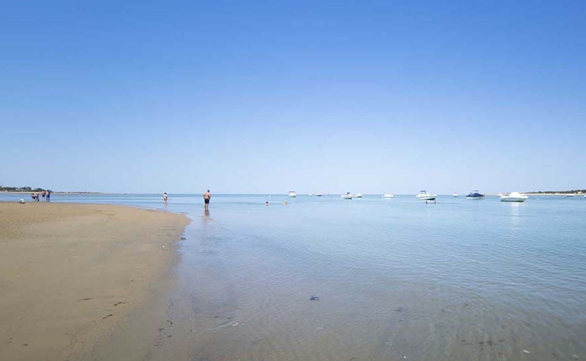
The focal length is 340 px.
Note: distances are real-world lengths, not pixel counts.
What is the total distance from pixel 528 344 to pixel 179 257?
11.7m

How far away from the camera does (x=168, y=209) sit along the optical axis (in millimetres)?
50934

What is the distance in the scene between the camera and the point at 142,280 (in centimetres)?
990

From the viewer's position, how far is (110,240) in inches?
663

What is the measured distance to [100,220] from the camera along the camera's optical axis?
27611 mm

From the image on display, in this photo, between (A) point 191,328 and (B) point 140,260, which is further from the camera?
(B) point 140,260

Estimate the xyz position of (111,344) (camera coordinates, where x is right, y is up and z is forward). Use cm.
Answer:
(-296, -272, 576)

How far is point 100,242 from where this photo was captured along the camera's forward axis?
52.7ft

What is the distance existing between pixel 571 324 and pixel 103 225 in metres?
25.0

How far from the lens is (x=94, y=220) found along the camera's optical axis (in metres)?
27.5

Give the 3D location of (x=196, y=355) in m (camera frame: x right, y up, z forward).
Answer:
(-1.49, -2.79, 5.42)

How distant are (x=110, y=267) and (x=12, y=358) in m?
6.16

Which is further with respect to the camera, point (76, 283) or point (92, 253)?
point (92, 253)

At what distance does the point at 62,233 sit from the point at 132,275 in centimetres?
1124

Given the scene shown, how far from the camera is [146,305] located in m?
7.82

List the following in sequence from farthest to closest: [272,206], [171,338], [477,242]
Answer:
[272,206], [477,242], [171,338]

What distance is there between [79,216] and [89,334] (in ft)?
96.1

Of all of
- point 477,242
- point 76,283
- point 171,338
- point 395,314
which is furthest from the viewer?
point 477,242

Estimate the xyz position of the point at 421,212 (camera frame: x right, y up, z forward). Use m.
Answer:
(19.87, -4.99, 50.10)

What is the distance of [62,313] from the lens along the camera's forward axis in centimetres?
701

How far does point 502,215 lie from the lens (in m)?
42.6

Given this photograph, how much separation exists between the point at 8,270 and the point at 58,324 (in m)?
5.31

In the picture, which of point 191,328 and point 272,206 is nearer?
point 191,328
